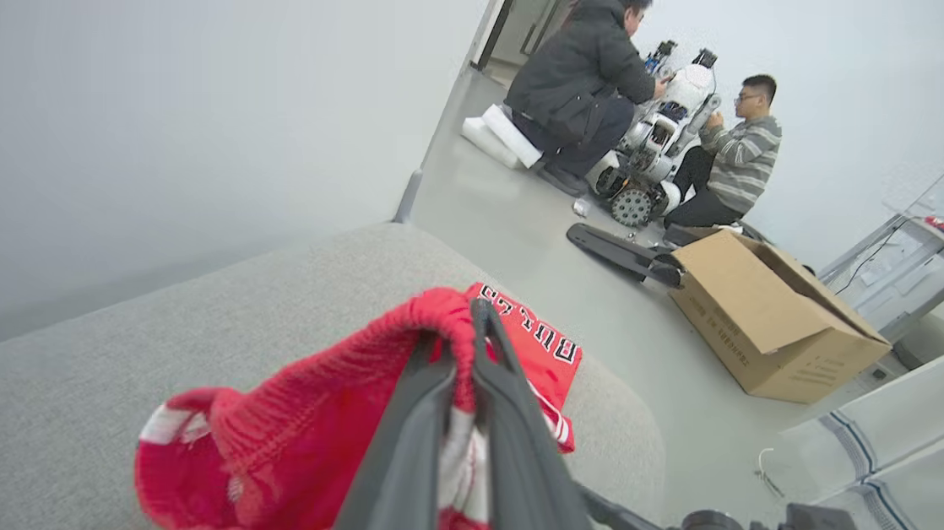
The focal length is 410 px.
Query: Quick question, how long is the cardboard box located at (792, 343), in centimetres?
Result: 88.7 centimetres.
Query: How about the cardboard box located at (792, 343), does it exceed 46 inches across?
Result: No.
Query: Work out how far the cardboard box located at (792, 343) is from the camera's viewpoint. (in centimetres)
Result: 154.6 centimetres.
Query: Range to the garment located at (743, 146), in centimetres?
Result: 262.9 centimetres.
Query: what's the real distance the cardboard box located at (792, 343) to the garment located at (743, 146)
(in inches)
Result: 65.8 inches.
